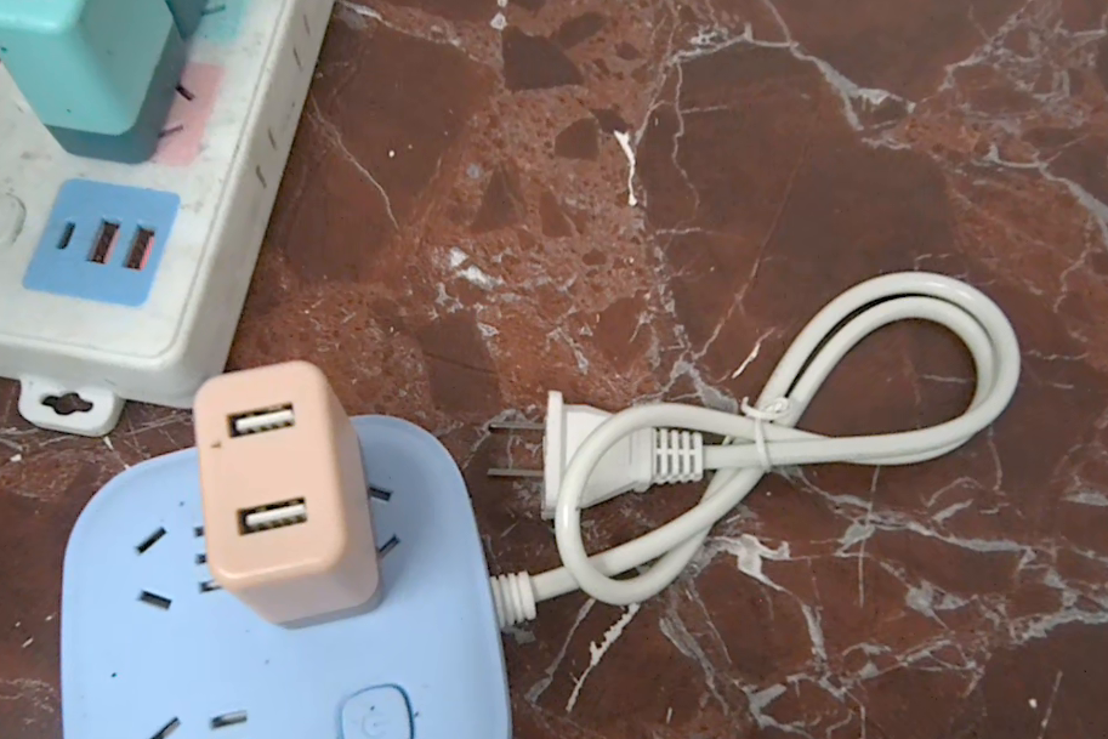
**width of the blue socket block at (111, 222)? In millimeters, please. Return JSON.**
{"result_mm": 31}

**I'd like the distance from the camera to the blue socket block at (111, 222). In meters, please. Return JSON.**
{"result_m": 0.223}

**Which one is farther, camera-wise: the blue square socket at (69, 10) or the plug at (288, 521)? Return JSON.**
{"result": "blue square socket"}

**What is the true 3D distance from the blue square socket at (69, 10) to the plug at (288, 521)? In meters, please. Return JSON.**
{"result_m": 0.127}

